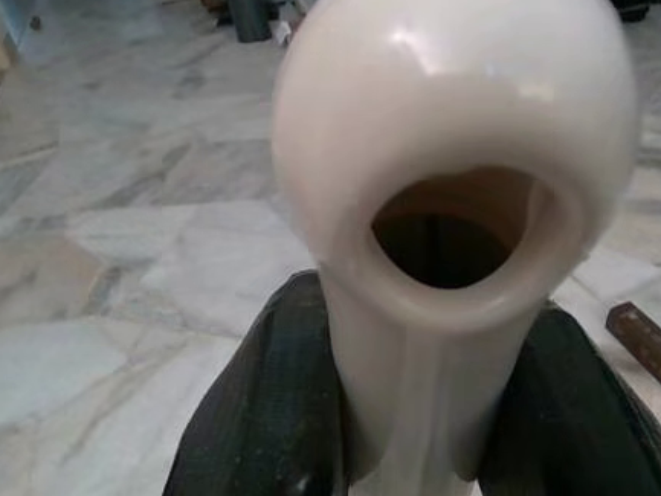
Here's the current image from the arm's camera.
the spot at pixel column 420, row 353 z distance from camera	6.1 centimetres.
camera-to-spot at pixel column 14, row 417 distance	107.3 centimetres.
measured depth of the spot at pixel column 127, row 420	102.6 centimetres.
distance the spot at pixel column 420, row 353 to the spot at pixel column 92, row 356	118.6 centimetres.
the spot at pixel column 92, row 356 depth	114.8 centimetres.
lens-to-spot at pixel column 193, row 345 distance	112.4 centimetres.
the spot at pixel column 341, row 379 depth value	6.9 centimetres.
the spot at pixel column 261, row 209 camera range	141.0 centimetres.
